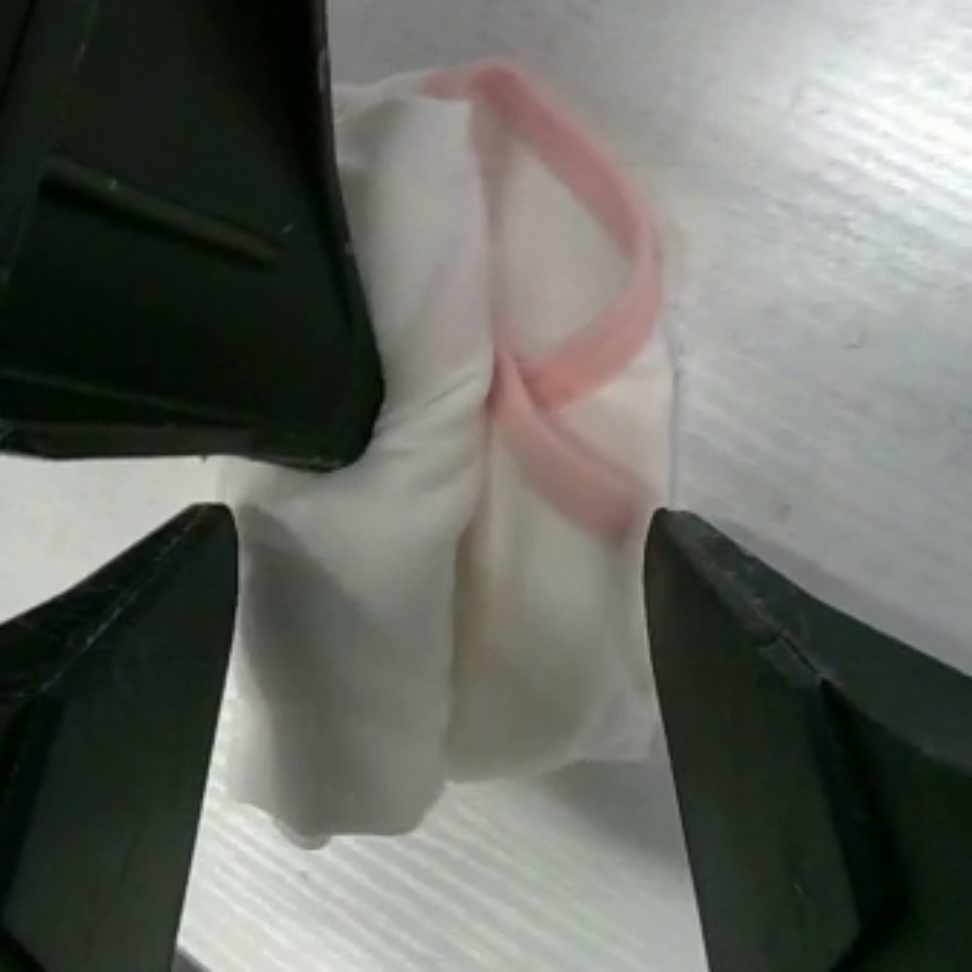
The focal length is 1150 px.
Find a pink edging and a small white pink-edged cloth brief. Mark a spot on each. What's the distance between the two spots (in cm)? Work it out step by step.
Pink edging: pixel (578, 477), depth ≈ 16.3 cm
Small white pink-edged cloth brief: pixel (442, 613), depth ≈ 16.3 cm
Difference in the image plane ≈ 2.7 cm
Depth difference = 16.3 - 16.3 = 0.0 cm
Straight-line distance = sqrt(difference in the image plane^2 + depth difference^2) = sqrt(2.7^2 + 0.0^2) = 2.7 cm
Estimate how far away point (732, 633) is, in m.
0.106
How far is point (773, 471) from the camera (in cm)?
15.8
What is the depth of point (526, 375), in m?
0.166
